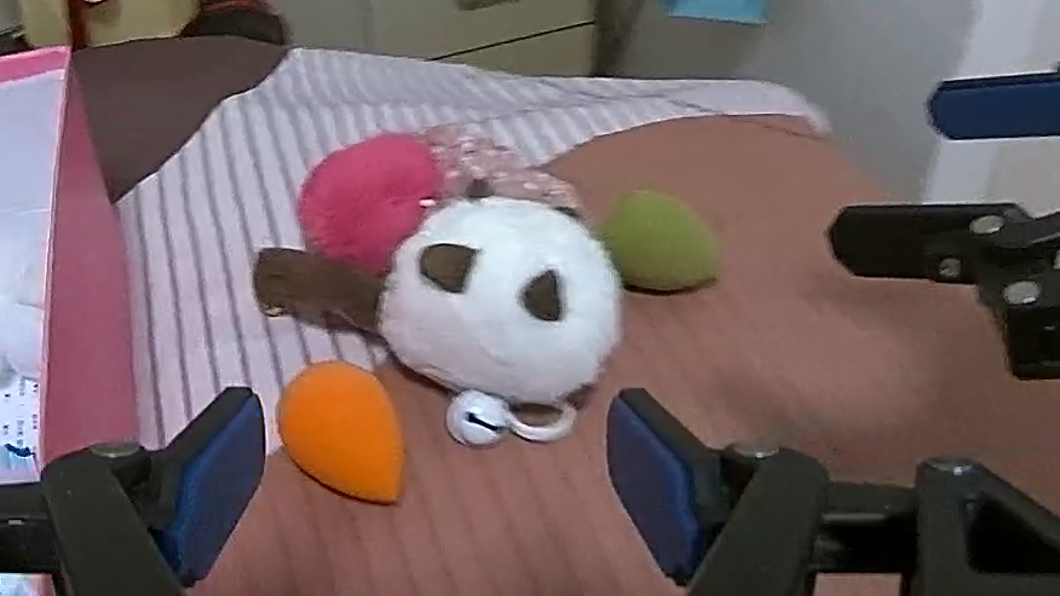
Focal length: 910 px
### If you slide a card upward over the picture from the bottom, which of the orange teardrop sponge or the white panda plush ball disappears later?
A: the orange teardrop sponge
B: the white panda plush ball
B: the white panda plush ball

### If the white panda plush ball tows the orange teardrop sponge behind it, which way is the pair heading in the image, left or right?
A: left
B: right
B: right

### If someone blew on the orange teardrop sponge from the side facing the middle of the photo, which way would it drift in the image, right or left?
A: left
B: right
A: left

